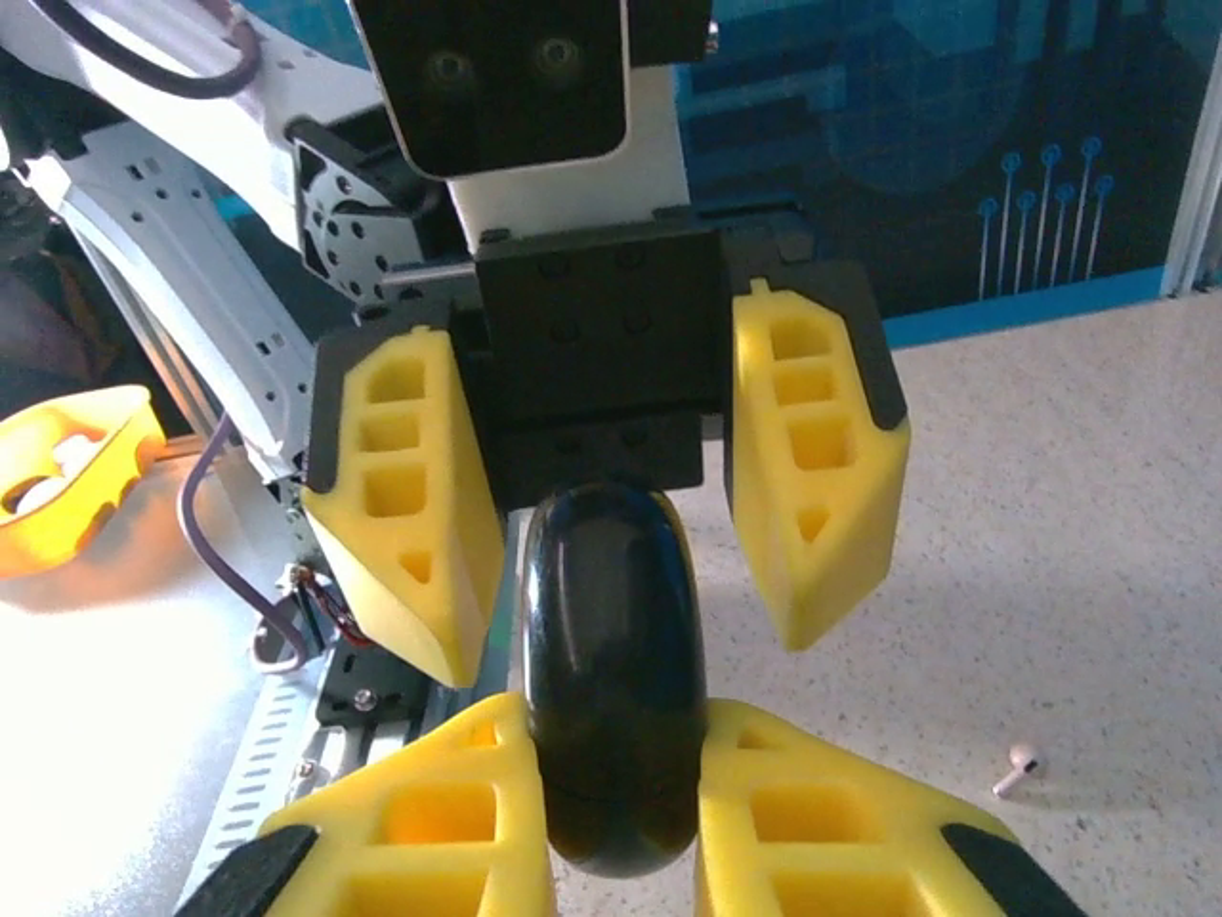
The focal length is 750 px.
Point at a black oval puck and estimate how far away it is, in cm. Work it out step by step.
Pixel: (608, 650)
Opposite edges: (597, 485), (632, 875)
Size in the image = sqrt((632 - 597)^2 + (875 - 485)^2) = 392 px
Actual size: about 4.3 cm
Distance = focal length * actual size / size in the image = 750 * 4.3 / 392 = 8.2 cm
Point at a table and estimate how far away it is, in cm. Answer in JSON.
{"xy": [1146, 574], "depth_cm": 44.6}
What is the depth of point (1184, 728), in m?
0.37
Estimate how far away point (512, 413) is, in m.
0.16
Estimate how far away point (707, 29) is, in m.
0.13
